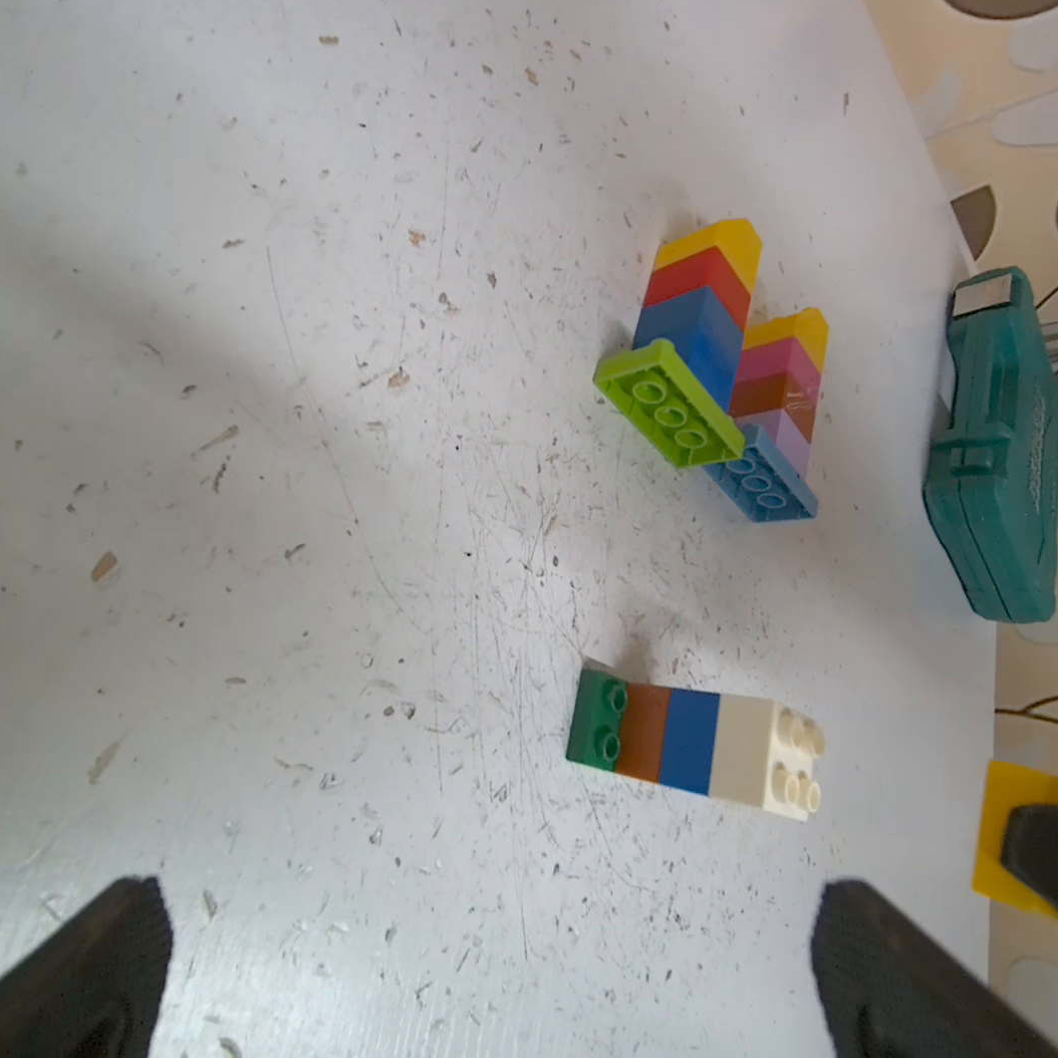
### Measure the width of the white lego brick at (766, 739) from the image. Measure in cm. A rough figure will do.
3 cm

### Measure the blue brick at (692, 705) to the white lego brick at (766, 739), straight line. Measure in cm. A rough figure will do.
3 cm

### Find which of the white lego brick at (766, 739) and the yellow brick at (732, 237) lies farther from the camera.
the yellow brick

